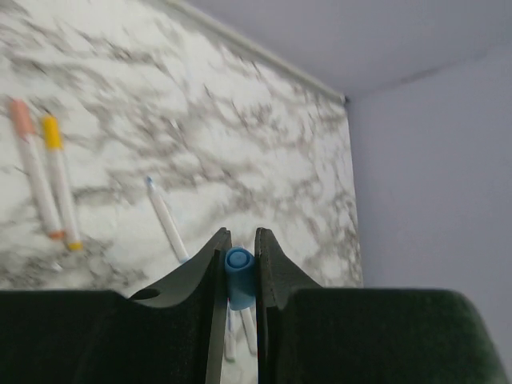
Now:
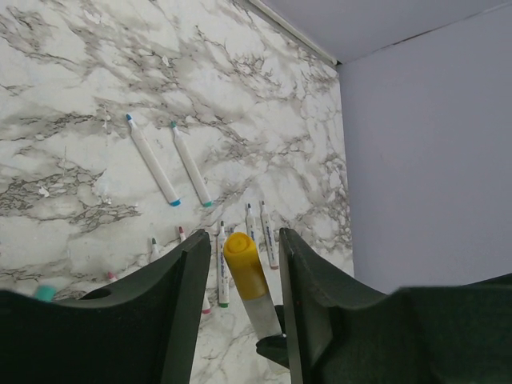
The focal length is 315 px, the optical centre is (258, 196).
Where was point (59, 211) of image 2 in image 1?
[71, 284]
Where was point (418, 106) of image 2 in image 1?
[427, 143]
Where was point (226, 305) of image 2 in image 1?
[233, 360]
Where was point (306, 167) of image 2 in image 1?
[315, 209]
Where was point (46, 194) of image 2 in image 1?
[59, 269]
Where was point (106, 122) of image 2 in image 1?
[116, 191]
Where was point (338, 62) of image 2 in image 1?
[347, 99]
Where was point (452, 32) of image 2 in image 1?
[459, 71]
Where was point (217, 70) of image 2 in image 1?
[224, 125]
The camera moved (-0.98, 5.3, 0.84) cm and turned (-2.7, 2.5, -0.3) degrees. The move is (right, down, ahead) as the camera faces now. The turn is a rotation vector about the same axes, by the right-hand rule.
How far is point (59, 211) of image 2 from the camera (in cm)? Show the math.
Match in image 1: (71, 284)
Lens distortion: small
Without the rotation = (71, 284) rotated by (2.7, -2.5, 0.3) degrees = (54, 269)
Shift in y = 269 - 211 = 58 px
Pixels from centre = 269 - 196 = 73 px
Depth = (focal length × move down - pixels from centre × move ahead) / shift = (315 × 5.3 - 73 × 0.84) / 58 = (1669.5 - 61.32) / 58 = 1608.18 / 58 = 27.7 cm
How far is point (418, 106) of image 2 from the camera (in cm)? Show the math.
Match in image 1: (427, 143)
Lens distortion: small
Without the rotation = (427, 143) rotated by (2.7, -2.5, 0.3) degrees = (411, 130)
Shift in y = 130 - 106 = 24 px
Pixels from centre = 130 - 196 = -66 px
Depth = (focal length × move down - pixels from centre × move ahead) / shift = (315 × 5.3 - (-66) × 0.84) / 24 = (1669.5 - (-55.44)) / 24 = 1724.94 / 24 = 71.9 cm
